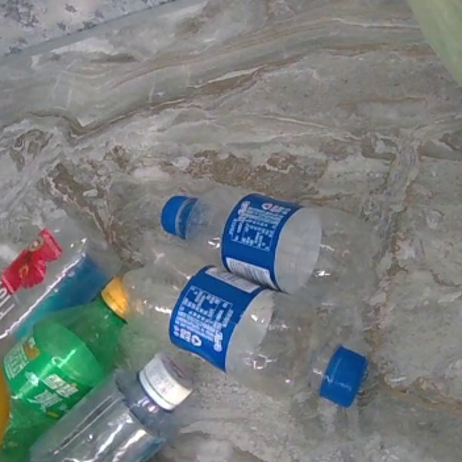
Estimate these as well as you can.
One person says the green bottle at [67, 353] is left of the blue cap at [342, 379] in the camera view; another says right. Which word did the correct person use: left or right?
left
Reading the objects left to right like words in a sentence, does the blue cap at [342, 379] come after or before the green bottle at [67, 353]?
after
